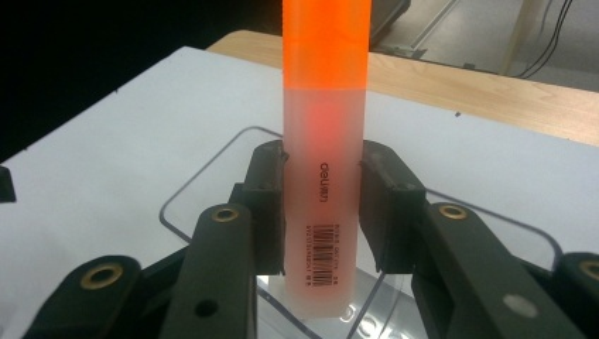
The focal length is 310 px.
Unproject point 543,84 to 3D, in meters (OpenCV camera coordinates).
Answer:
(0.248, -0.087, 0.309)

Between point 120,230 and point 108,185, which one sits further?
point 108,185

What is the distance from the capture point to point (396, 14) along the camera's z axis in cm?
179.3

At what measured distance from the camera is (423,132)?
26.8cm

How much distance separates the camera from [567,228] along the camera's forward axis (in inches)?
7.54

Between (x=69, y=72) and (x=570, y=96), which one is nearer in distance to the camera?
(x=570, y=96)

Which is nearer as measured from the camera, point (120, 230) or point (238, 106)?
point (120, 230)

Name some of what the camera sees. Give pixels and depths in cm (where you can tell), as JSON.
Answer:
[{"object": "highlighter", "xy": [325, 141], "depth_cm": 8.6}, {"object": "clear plastic holder", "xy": [212, 191]}]

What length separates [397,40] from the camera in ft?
5.584

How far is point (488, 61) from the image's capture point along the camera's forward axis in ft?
4.709

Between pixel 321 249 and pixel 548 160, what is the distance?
22.6 centimetres

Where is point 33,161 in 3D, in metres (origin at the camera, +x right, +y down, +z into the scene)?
(-0.296, -0.008, 0.340)

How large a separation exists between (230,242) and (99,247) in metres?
0.238

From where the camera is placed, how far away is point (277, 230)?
7.6cm

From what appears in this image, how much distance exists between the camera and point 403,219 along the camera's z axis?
0.074 meters

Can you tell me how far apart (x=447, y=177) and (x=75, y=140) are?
0.392 m

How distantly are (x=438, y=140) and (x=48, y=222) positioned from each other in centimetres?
34.9

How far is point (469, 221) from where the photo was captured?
6.9cm
